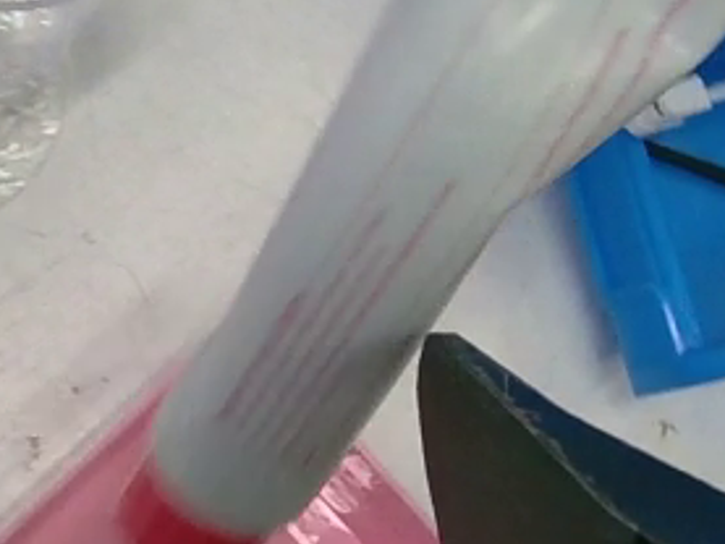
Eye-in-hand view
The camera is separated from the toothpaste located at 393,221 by 0.142 m.
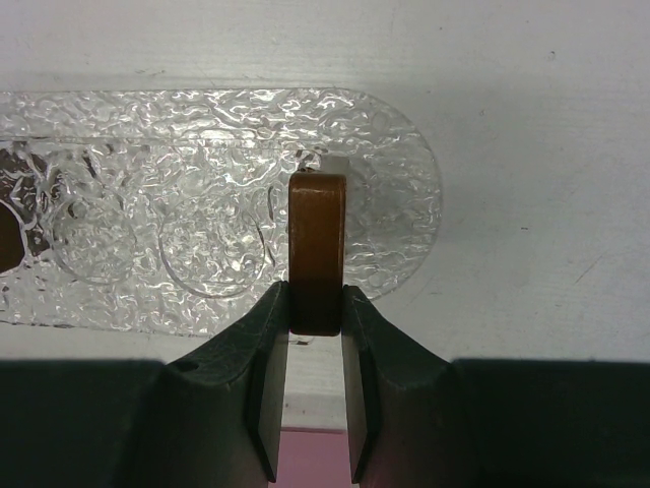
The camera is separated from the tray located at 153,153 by 0.213 m.
